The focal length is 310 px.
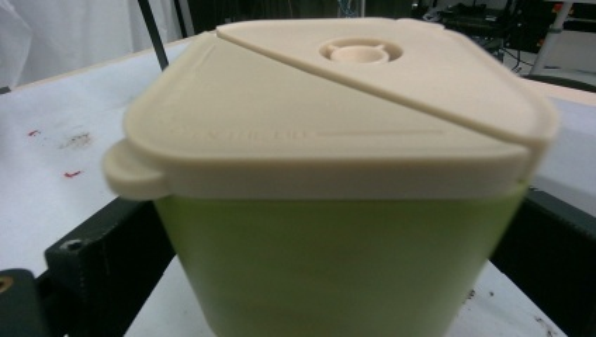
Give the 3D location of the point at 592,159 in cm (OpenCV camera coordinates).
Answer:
(21.9, -0.6, 22.5)

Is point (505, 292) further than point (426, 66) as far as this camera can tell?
Yes

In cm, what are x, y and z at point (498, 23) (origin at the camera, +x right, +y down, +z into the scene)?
(153.1, -110.5, 231.3)

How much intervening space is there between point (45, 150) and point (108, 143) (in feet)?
0.168

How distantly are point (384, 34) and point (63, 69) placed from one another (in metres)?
1.734

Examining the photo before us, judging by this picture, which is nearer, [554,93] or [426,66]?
[426,66]

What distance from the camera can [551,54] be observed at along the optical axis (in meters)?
1.321

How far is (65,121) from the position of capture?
29.8 cm

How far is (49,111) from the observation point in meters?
0.315

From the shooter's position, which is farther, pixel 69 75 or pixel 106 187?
pixel 69 75

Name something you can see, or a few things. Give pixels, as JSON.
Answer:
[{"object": "container", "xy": [338, 211]}]

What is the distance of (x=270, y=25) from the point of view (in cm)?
7.4

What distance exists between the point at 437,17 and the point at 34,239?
3044mm

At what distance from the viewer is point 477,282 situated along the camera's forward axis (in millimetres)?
154

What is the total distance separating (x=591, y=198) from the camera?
0.640ft

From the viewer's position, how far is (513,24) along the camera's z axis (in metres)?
2.138

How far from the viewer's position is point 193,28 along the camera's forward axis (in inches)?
69.88

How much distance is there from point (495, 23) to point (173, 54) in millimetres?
2711
